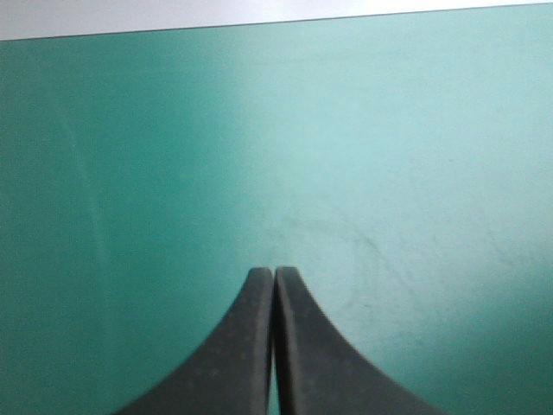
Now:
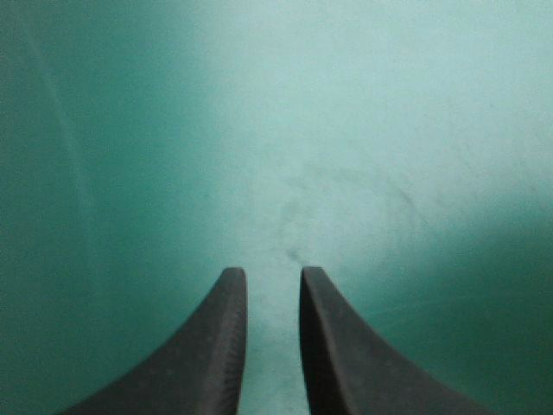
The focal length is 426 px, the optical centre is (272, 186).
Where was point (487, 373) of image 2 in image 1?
[446, 403]
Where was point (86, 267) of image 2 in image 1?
[99, 307]
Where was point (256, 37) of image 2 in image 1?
[245, 113]
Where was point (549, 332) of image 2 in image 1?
[507, 366]
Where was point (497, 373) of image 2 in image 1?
[455, 403]
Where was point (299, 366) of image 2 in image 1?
[273, 393]
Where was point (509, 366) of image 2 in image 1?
[467, 397]
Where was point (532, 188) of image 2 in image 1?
[489, 233]
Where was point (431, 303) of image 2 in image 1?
[393, 337]
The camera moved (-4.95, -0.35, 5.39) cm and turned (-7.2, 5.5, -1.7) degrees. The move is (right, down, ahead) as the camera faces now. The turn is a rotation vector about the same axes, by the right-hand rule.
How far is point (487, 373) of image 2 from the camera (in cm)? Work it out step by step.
In image 1: (446, 403)
Lens distortion: small
Corrected for the turn = (446, 403) rotated by (7.2, -5.5, 1.7) degrees = (387, 338)
Parallax in x = 387 - 487 = -100 px
Pixels from centre = 387 - 272 = 115 px
Depth = (focal length * move right - pixels from centre * move ahead) / parallax = (426 * (-4.95) - 115 * 5.39) / (-100) = (-2108.7 - 619.85) / (-100) = -2728.55 / (-100) = 27.3 cm
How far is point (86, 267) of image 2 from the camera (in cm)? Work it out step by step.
In image 1: (99, 307)
Lens distortion: small
Corrected for the turn = (99, 307) rotated by (7.2, -5.5, 1.7) degrees = (52, 249)
Parallax in x = 52 - 86 = -34 px
Pixels from centre = 52 - 272 = -220 px
Depth = (focal length * move right - pixels from centre * move ahead) / parallax = (426 * (-4.95) - (-220) * 5.39) / (-34) = (-2108.7 - (-1185.8)) / (-34) = -922.9 / (-34) = 27.1 cm
